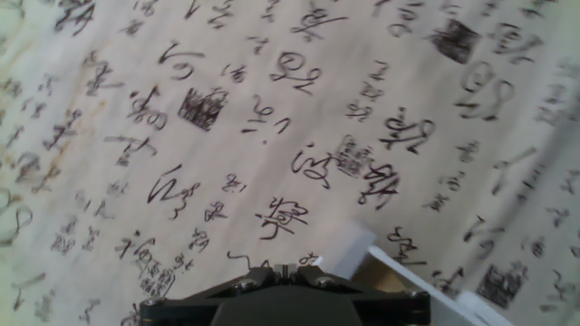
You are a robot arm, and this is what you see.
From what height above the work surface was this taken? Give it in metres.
0.359
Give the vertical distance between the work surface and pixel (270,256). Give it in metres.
0.000
